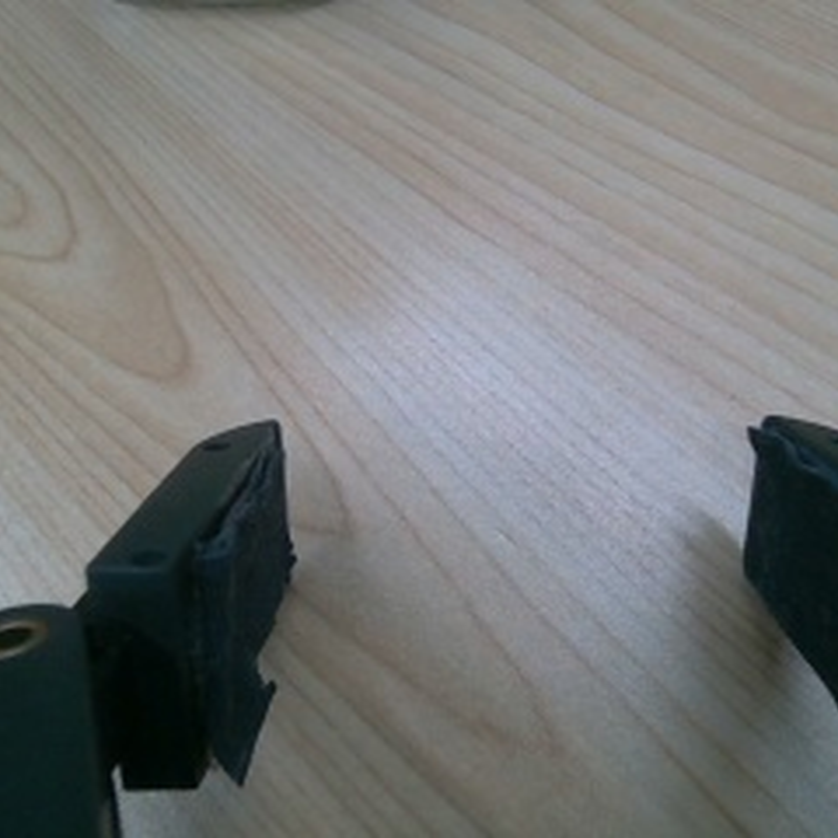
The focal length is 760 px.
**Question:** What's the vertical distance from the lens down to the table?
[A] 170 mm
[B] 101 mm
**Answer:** B

